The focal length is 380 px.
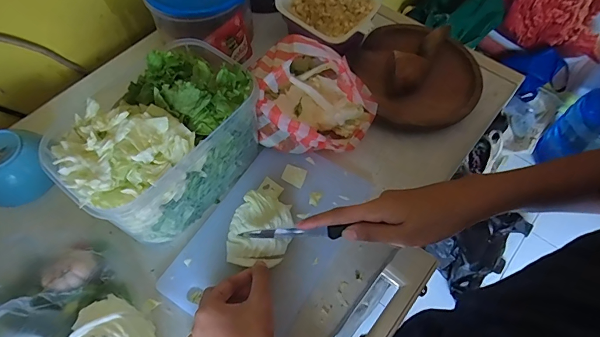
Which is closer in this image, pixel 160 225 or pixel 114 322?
pixel 114 322

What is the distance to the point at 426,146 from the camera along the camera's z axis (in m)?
0.52

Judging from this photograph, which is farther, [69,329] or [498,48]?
[498,48]

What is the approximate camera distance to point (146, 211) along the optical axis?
359mm

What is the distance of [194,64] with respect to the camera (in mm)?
411

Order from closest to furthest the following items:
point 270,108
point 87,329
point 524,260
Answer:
point 87,329
point 270,108
point 524,260

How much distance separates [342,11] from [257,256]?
37.7 cm

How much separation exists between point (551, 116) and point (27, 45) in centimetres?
189.9

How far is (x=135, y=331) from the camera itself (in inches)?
14.03

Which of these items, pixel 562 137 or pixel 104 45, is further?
pixel 562 137

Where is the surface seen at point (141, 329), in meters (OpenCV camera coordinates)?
(-0.153, 0.156, 0.364)

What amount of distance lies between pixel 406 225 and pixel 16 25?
629 mm

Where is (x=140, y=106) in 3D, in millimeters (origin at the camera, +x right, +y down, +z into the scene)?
(-166, -64, 392)

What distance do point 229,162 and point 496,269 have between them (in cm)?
135.8

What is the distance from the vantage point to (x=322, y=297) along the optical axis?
0.41 m

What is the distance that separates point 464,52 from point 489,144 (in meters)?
1.18

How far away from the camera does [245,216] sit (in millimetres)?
410

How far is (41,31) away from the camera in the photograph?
1.921 feet

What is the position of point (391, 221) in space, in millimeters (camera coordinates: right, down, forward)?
(85, 49, 349)

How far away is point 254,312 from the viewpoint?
34.1cm

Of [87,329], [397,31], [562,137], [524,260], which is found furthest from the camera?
[562,137]

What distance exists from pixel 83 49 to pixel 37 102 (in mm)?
113

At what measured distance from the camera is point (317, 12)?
0.56 metres
